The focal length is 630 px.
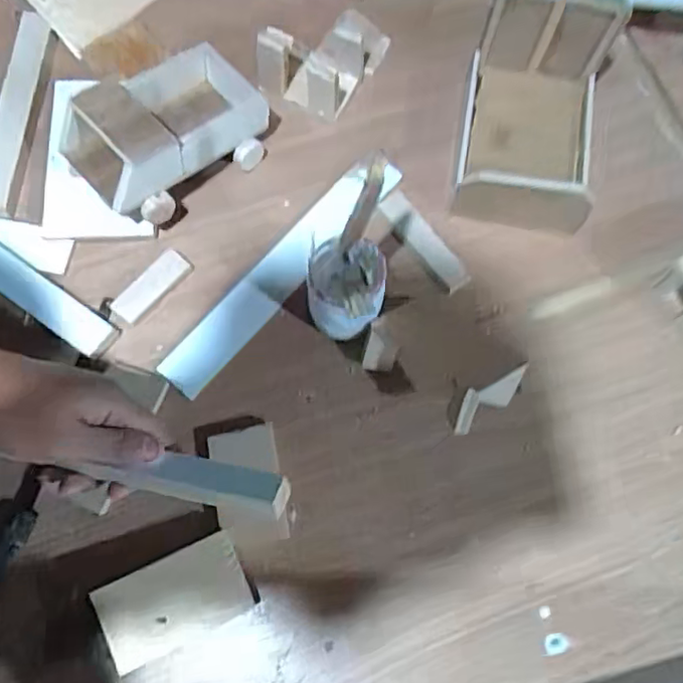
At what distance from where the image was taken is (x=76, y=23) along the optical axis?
641mm

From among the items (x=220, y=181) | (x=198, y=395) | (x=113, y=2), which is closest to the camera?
(x=198, y=395)

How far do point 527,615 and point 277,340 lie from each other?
0.311 m

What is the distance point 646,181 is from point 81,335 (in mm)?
564

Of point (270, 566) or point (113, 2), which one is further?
point (113, 2)

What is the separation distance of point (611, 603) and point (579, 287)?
273 millimetres

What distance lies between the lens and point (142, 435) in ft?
1.281

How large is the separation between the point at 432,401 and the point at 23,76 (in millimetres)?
526

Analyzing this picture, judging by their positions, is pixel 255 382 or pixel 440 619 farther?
pixel 255 382

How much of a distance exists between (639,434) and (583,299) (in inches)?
5.07

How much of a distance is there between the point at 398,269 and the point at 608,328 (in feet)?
0.646

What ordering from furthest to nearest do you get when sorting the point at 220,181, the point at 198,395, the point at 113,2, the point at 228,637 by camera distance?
the point at 113,2 > the point at 220,181 > the point at 198,395 > the point at 228,637

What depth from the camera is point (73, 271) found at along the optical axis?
58.0cm

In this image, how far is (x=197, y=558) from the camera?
49.6 cm

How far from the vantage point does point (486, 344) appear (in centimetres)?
56.8

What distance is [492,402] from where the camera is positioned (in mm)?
541

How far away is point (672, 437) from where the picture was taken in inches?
21.54

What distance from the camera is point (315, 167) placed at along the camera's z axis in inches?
24.57

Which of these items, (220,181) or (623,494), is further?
(220,181)

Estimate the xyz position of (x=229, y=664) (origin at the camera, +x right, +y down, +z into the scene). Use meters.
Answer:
(-0.088, 0.253, 0.486)

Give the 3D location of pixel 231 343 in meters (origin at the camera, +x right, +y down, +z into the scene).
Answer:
(-0.100, 0.002, 0.567)

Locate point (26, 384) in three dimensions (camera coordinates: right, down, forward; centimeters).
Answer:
(-18.2, 2.5, 35.9)

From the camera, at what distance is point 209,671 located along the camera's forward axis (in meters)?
0.482
